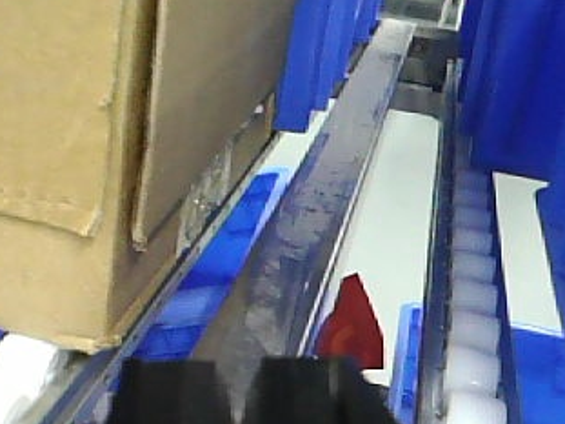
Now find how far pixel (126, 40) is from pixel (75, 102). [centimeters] ~2.7 cm.
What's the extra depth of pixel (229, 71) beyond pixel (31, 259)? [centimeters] ~11.1 cm.
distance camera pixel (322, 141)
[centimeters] ~55.6 cm.
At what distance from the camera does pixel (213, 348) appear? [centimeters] ~35.8 cm.
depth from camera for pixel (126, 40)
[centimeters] ~28.8 cm.
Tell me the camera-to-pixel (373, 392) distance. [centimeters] ~11.0 cm.
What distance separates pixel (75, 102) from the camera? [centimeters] ~29.4 cm.
